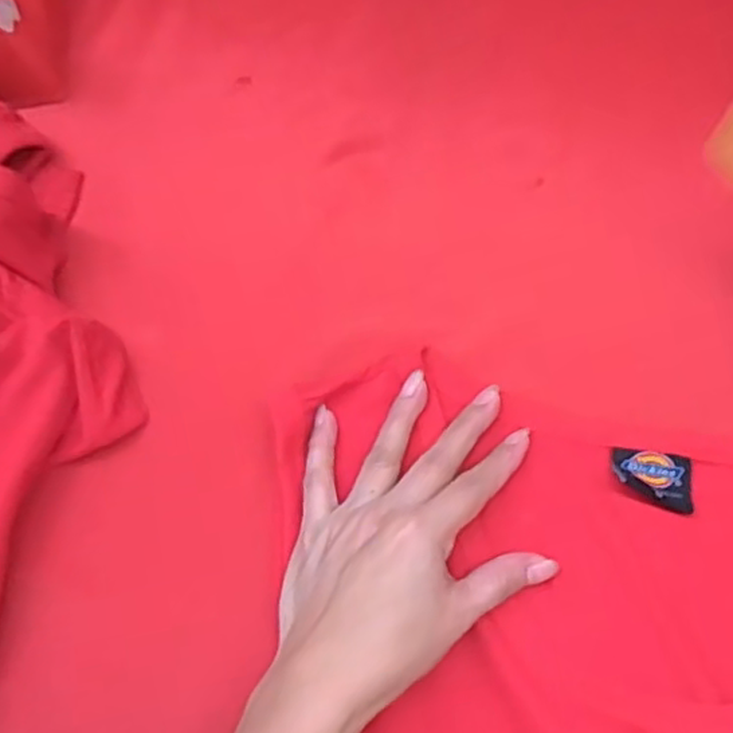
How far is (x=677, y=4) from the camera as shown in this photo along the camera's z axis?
470 millimetres

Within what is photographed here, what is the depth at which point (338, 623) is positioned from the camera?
1.054 feet

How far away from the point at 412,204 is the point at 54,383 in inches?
8.30

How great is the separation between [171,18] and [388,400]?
0.28m

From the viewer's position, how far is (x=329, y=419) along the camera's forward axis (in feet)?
1.29

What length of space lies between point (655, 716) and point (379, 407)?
19.6 centimetres

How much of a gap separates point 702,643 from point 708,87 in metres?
0.32

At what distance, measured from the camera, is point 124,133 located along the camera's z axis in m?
0.47

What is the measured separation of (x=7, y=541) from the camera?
0.38m

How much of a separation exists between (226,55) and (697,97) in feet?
0.93

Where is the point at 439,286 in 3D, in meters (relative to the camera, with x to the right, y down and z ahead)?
(0.042, -0.042, 0.420)

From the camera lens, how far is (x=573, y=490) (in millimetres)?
372

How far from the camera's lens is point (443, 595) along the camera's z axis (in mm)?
333

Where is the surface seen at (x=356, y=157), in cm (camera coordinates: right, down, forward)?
(-0.3, -11.9, 45.9)

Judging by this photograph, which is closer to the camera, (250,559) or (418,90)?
(250,559)

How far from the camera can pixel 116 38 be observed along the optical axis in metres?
0.49

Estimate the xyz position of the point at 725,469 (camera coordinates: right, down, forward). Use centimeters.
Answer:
(17.7, 5.1, 36.4)

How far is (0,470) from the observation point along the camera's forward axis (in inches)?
15.04

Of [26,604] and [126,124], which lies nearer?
[26,604]

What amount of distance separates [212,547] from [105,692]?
84mm
